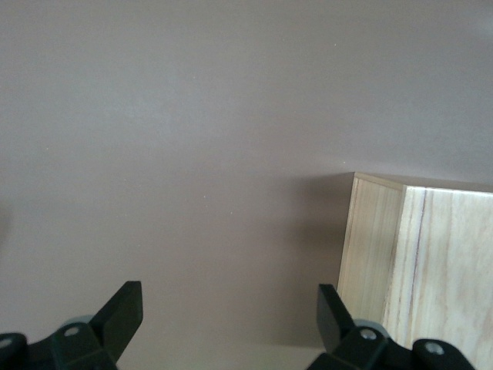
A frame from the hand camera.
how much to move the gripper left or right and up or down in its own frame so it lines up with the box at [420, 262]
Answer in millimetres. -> Move 259 mm right and 69 mm down.
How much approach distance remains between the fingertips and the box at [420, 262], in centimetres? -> Roughly 26.2 cm.
